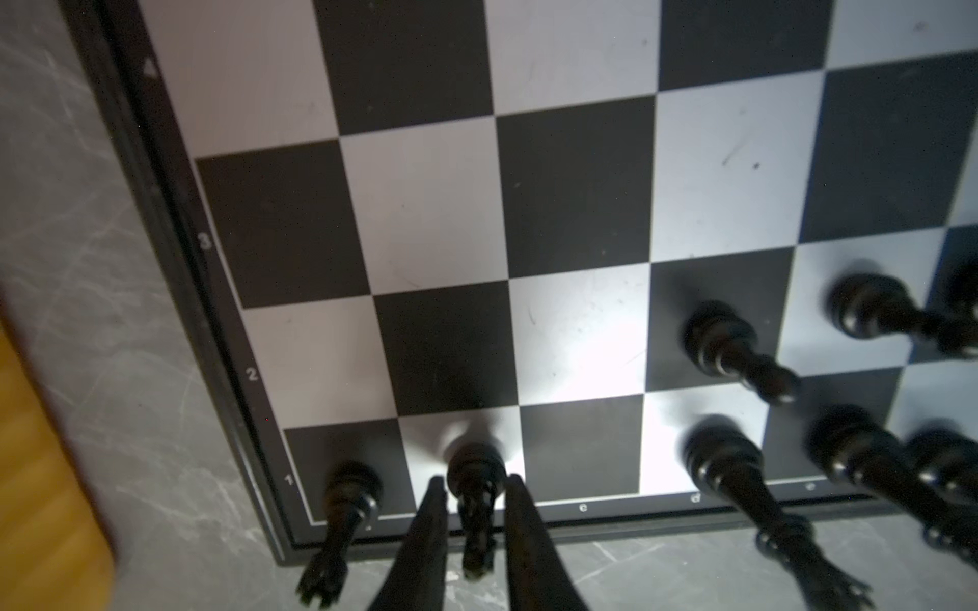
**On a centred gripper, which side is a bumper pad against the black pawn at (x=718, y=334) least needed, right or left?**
left

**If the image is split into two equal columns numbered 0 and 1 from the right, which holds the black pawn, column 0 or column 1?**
column 0

